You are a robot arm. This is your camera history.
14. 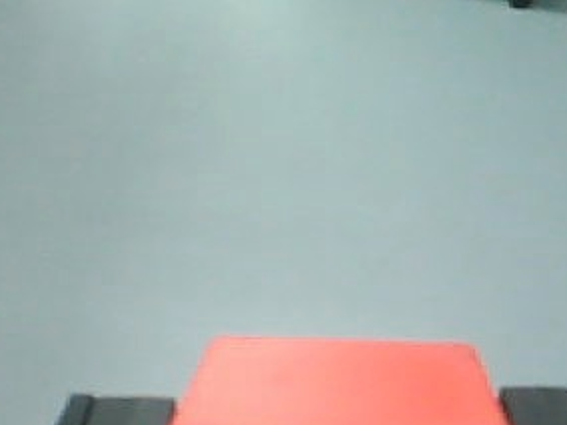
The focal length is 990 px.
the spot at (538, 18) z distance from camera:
2.11 m
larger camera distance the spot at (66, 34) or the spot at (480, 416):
The spot at (66, 34)
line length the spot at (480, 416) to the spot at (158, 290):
1.40 m
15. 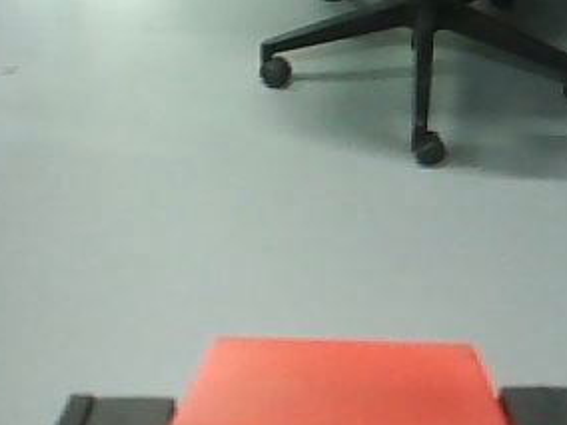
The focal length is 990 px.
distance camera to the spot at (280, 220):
1.56 m
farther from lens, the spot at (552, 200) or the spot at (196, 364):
The spot at (552, 200)
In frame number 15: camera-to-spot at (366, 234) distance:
1.54 m
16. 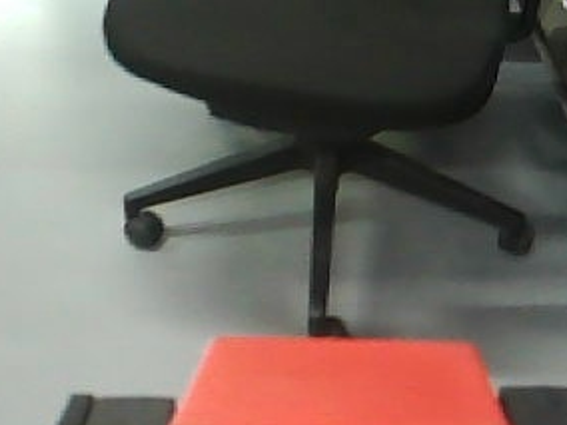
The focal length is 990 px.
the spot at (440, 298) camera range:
1.43 m
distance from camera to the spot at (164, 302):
1.41 m
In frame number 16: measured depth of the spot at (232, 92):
1.12 m
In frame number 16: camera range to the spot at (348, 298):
1.43 m
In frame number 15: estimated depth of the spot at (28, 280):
1.46 m
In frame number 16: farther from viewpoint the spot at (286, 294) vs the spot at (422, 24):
The spot at (286, 294)
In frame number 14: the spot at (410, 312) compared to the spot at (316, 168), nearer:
The spot at (410, 312)
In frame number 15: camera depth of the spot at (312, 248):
1.51 m
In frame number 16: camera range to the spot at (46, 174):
1.64 m
